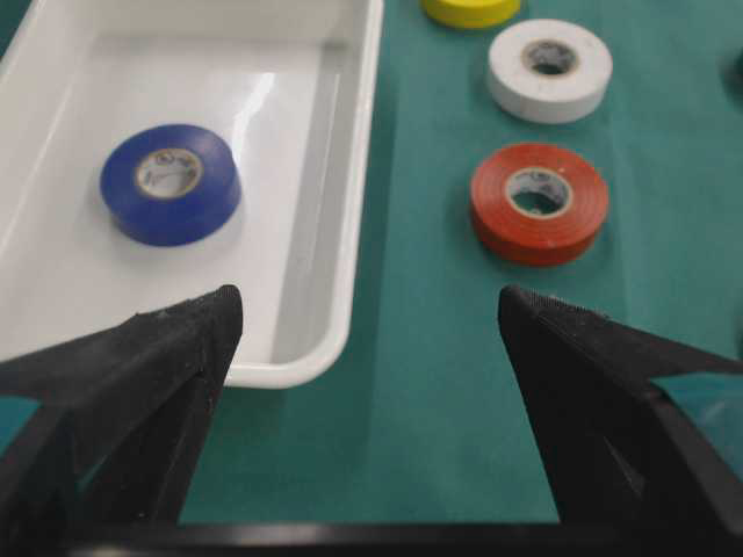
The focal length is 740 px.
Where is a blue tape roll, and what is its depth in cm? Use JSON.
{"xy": [168, 180], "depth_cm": 42.3}
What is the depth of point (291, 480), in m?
0.338
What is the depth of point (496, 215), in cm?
39.8
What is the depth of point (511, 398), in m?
0.358
